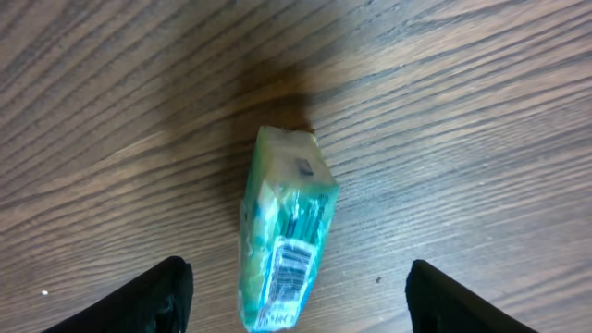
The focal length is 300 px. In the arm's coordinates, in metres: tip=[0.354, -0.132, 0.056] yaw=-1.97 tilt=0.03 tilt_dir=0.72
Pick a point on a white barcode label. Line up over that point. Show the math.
White barcode label: at (294, 252)
Spot straight below the gripper: (294, 252)
Gap right in the image ≈ -0.001 m
Gap up in the image ≈ -0.001 m
Image right, in the arm's axes = (cos(yaw), sin(yaw)) = (cos(-1.97), sin(-1.97)) = (-0.389, -0.921)
Image up, in the arm's axes = (-sin(yaw), cos(yaw)) = (0.921, -0.389)
Move = gap right · image right + gap up · image up = -0.001 · (-0.389, -0.921) + (-0.001) · (0.921, -0.389) = (-0.001, 0.001) m
Goal = tip + move = (0.354, -0.132) + (-0.001, 0.001) = (0.353, -0.131) m
Length of the move = √((-0.001)² + 0.001²) = 0.001 m
Lined up before moving (within 0.02 m)? 0.001 < 0.02, so yes
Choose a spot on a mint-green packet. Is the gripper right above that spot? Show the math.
Mint-green packet: at (292, 188)
Spot straight below the gripper: (294, 252)
Gap right in the image ≈ -0.002 m
Gap up in the image ≈ 0.024 m
Image right, in the arm's axes = (cos(yaw), sin(yaw)) = (cos(-1.97), sin(-1.97)) = (-0.389, -0.921)
Image up, in the arm's axes = (-sin(yaw), cos(yaw)) = (0.921, -0.389)
Move = gap right · image right + gap up · image up = -0.002 · (-0.389, -0.921) + 0.024 · (0.921, -0.389) = (0.023, -0.007) m
Goal = tip + move = (0.354, -0.132) + (0.023, -0.007) = (0.377, -0.139) m
Length of the move = √(0.023² + (-0.007)²) = 0.024 m
Lined up (within 0.02 m)? 0.024 ≥ 0.02, so no
